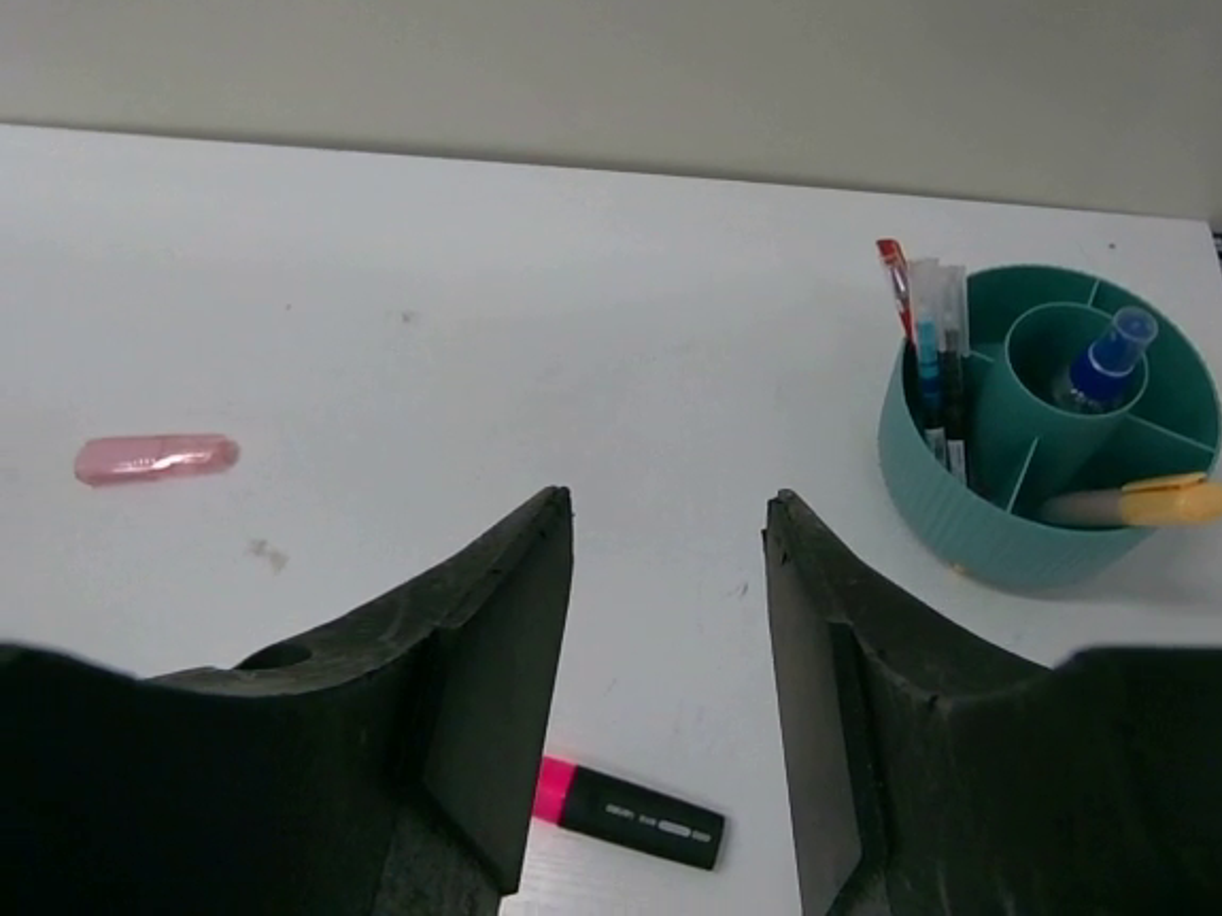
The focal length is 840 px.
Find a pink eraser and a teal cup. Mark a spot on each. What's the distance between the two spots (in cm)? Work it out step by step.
Pink eraser: at (156, 458), depth ≈ 48.1 cm
Teal cup: at (999, 515), depth ≈ 36.0 cm
Gap across the image ≈ 44.6 cm
Depth gap = 48.1 − 36.0 = 12.1 cm
Straight-line distance = √(gap across the image² + depth gap²) = √(44.6² + 12.1²) = 46.2 cm
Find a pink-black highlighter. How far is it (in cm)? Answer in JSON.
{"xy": [632, 812], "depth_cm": 37.3}
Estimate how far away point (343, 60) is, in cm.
54.9
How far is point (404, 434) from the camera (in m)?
0.493
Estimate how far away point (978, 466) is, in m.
0.416
